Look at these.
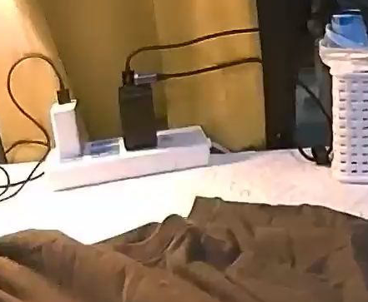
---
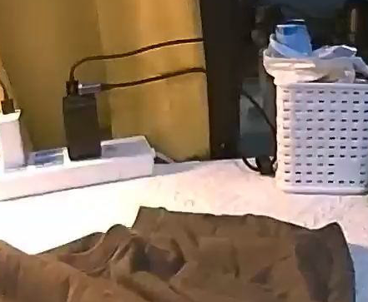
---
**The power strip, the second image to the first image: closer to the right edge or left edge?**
right edge

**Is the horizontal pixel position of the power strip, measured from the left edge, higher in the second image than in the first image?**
no

